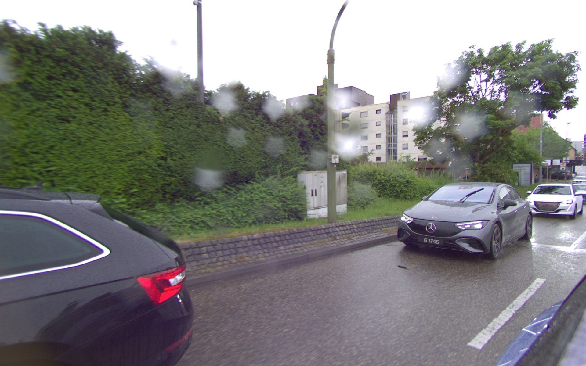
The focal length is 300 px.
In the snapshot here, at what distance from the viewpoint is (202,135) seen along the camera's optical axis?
6807 mm

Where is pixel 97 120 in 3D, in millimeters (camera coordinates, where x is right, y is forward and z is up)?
(-3304, 5232, 987)

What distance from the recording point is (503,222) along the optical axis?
6261mm

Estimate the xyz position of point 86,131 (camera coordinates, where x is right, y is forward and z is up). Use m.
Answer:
(-3.35, 5.00, 0.77)

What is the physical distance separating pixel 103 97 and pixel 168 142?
134 centimetres

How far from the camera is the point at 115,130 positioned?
17.6 feet

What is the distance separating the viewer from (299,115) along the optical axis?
33.2 ft

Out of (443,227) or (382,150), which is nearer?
(443,227)

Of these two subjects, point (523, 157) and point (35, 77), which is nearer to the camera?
point (35, 77)

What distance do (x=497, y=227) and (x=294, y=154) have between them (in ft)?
17.7

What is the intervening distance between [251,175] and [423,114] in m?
18.2

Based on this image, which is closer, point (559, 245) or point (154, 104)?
point (154, 104)

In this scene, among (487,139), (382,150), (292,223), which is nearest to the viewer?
(292,223)

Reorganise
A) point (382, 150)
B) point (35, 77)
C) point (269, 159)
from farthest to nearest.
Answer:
point (382, 150) > point (269, 159) > point (35, 77)

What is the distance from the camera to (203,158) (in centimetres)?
667

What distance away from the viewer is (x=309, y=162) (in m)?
10.0

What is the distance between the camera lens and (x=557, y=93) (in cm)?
1713

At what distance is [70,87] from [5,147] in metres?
1.43

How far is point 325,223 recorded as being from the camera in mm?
7324

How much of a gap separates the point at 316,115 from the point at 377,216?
4.26 meters

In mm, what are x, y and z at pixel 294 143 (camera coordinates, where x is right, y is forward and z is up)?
(164, 9261, 1053)

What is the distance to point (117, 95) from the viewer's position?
5688 mm

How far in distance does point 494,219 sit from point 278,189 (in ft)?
15.5
